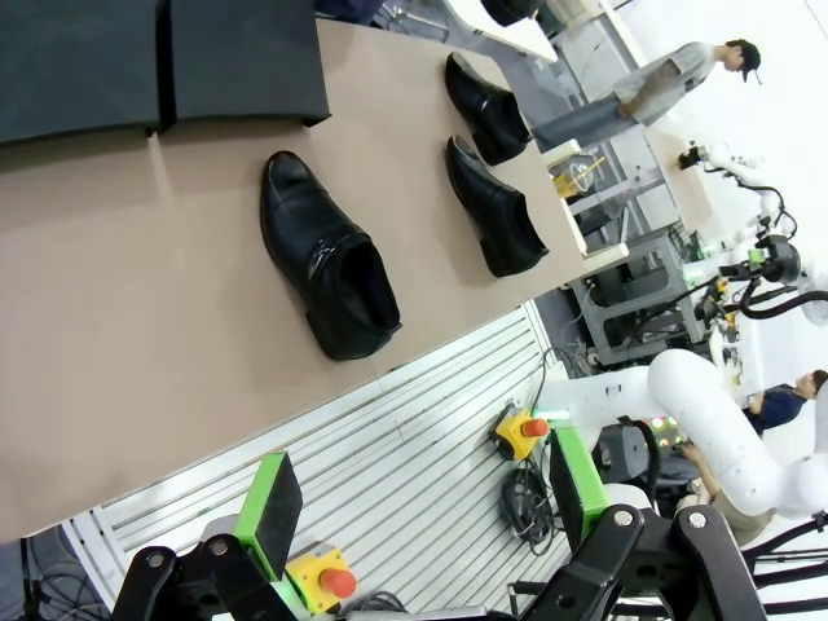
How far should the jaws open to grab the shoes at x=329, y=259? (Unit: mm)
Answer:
105 millimeters
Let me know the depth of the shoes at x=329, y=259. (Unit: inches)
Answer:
19.5 inches.
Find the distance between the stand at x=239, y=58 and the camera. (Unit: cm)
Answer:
It's 46.8 centimeters away.
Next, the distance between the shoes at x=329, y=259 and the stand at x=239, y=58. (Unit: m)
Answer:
Somewhere around 0.270 meters.
